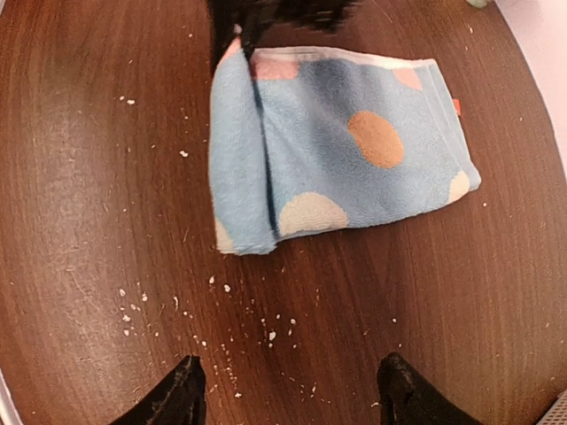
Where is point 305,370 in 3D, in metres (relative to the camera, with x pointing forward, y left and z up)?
(0.173, -0.011, -0.102)

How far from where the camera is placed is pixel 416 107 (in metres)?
0.210

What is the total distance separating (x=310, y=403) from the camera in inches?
6.71

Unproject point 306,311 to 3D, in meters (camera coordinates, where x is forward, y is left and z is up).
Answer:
(0.179, -0.012, -0.062)

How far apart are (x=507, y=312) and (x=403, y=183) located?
0.661 ft

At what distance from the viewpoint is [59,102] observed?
147 millimetres

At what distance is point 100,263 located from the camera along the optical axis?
0.146 m

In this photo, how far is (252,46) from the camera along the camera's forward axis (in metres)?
0.151

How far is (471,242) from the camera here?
234 mm

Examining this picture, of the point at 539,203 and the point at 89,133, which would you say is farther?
the point at 539,203

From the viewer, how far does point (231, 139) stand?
0.473ft

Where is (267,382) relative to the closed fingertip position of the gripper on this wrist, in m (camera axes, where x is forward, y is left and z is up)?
(0.072, 0.014, -0.052)

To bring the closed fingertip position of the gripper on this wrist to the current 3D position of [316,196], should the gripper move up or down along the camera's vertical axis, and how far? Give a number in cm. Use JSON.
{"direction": "up", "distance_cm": 6.3}

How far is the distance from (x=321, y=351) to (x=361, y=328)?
0.032 meters

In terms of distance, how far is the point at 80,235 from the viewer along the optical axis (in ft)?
0.472

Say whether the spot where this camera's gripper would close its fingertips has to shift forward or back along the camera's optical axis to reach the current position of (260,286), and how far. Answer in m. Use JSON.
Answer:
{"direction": "forward", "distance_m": 0.081}

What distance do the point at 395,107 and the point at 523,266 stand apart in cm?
23.8

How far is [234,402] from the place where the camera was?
0.513 feet

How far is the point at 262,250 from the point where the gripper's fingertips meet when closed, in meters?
0.063

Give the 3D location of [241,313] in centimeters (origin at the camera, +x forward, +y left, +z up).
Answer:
(16.7, 2.7, -6.0)

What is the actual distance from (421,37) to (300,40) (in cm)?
14.7

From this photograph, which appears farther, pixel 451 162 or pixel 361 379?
pixel 451 162

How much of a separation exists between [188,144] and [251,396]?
159 mm

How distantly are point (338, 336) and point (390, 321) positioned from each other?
0.042 m

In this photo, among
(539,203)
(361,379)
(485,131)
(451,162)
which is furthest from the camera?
(539,203)

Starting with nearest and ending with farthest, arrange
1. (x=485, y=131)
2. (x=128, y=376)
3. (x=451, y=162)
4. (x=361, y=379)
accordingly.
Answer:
(x=128, y=376) < (x=361, y=379) < (x=451, y=162) < (x=485, y=131)
